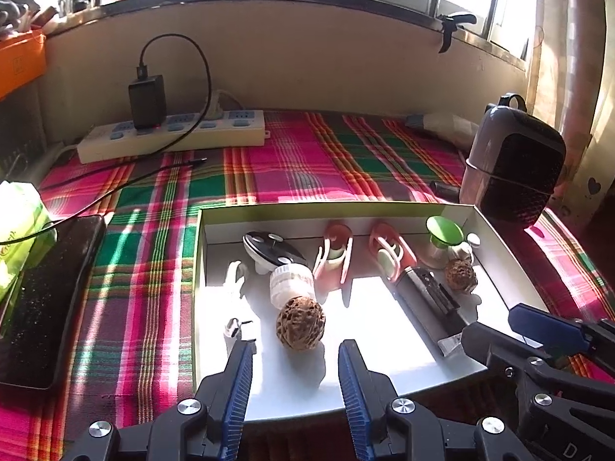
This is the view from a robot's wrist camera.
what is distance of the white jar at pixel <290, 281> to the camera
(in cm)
The white jar at pixel <290, 281> is at a depth of 18.0 cm.
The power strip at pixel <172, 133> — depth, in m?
The distance between the lens and the power strip at pixel <172, 133> is 0.324 m.
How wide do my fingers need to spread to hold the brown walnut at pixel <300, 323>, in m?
The brown walnut at pixel <300, 323> is roughly 0.027 m across.
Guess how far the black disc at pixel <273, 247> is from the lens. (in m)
From where the picture was taken, the black disc at pixel <273, 247> is about 0.207 m away.
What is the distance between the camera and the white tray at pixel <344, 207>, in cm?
From the lens, the white tray at pixel <344, 207> is about 22.6 cm away.
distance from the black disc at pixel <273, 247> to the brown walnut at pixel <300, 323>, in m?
The distance separating the black disc at pixel <273, 247> and the brown walnut at pixel <300, 323> is roughly 0.066 m.
